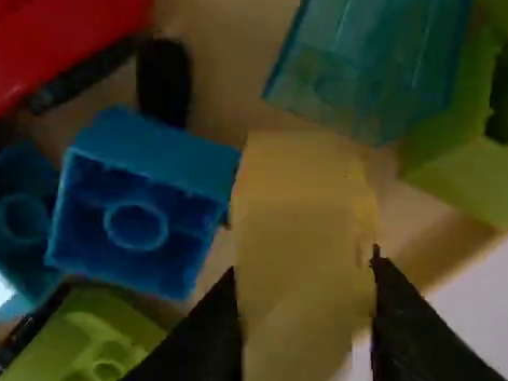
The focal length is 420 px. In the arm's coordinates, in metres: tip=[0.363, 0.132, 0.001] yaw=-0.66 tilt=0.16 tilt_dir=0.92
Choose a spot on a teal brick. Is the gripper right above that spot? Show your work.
Teal brick: at (369, 30)
Spot straight below the gripper: (311, 284)
Error right in the image: about 0.011 m
Error up in the image: about 0.056 m
Image right, in the arm's axes = (cos(yaw), sin(yaw)) = (cos(-0.66), sin(-0.66)) = (0.790, -0.613)
Image up, in the arm's axes = (-sin(yaw), cos(yaw)) = (0.613, 0.790)
Move = error right * image right + error up * image up = 0.011 * (0.790, -0.613) + 0.056 * (0.613, 0.790) = (0.043, 0.037) m
Goal = tip + move = (0.363, 0.132) + (0.043, 0.037) = (0.406, 0.169) m
Length of the move = sqrt(0.043^2 + 0.037^2) = 0.057 m
Lined up (within 0.02 m)? 0.057 >= 0.02, so no
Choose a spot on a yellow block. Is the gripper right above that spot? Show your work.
Yellow block: at (306, 230)
Spot straight below the gripper: (311, 284)
Error right in the image: about -0.001 m
Error up in the image: about 0.026 m
Image right, in the arm's axes = (cos(yaw), sin(yaw)) = (cos(-0.66), sin(-0.66)) = (0.790, -0.613)
Image up, in the arm's axes = (-sin(yaw), cos(yaw)) = (0.613, 0.790)
Move = error right * image right + error up * image up = -0.001 * (0.790, -0.613) + 0.026 * (0.613, 0.790) = (0.015, 0.021) m
Goal = tip + move = (0.363, 0.132) + (0.015, 0.021) = (0.378, 0.153) m
Length of the move = sqrt(0.015^2 + 0.021^2) = 0.026 m
Lined up (within 0.02 m)? 0.026 >= 0.02, so no
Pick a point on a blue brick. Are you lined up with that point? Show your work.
Blue brick: at (138, 202)
Spot straight below the gripper: (311, 284)
Error right in the image: about -0.036 m
Error up in the image: about 0.022 m
Image right, in the arm's axes = (cos(yaw), sin(yaw)) = (cos(-0.66), sin(-0.66)) = (0.790, -0.613)
Image up, in the arm's axes = (-sin(yaw), cos(yaw)) = (0.613, 0.790)
Move = error right * image right + error up * image up = -0.036 * (0.790, -0.613) + 0.022 * (0.613, 0.790) = (-0.015, 0.039) m
Goal = tip + move = (0.363, 0.132) + (-0.015, 0.039) = (0.348, 0.171) m
Length of the move = sqrt((-0.015)^2 + 0.039^2) = 0.042 m
Lined up (within 0.02 m)? 0.042 >= 0.02, so no
